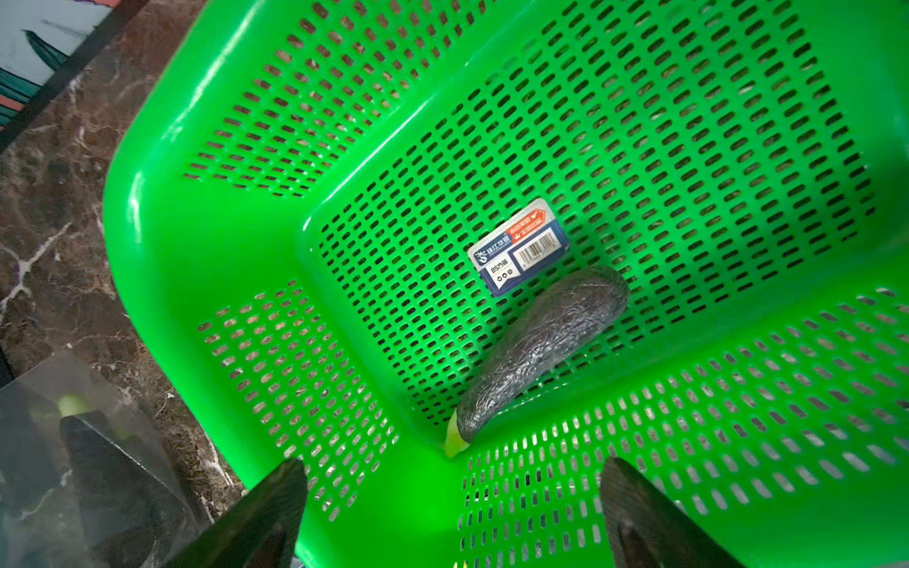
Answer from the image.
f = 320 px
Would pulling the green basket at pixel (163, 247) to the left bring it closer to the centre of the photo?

No

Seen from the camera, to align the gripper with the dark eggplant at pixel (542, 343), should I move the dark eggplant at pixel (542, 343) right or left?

Left

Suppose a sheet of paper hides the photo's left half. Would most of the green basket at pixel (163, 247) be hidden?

Yes

